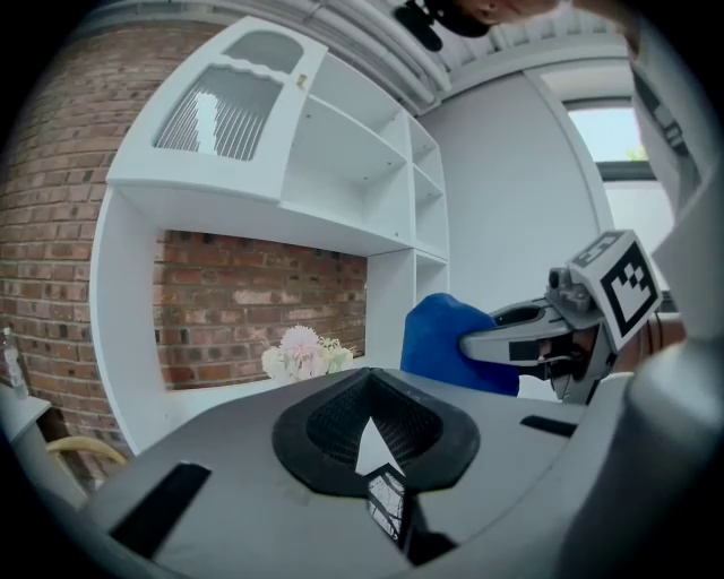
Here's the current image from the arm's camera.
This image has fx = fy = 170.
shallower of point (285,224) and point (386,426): point (386,426)
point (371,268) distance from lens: 66 cm
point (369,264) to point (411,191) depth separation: 16 cm
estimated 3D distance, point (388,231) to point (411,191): 16 cm
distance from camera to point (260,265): 49 cm
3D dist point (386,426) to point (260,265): 56 cm
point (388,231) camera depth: 57 cm
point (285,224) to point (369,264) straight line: 39 cm
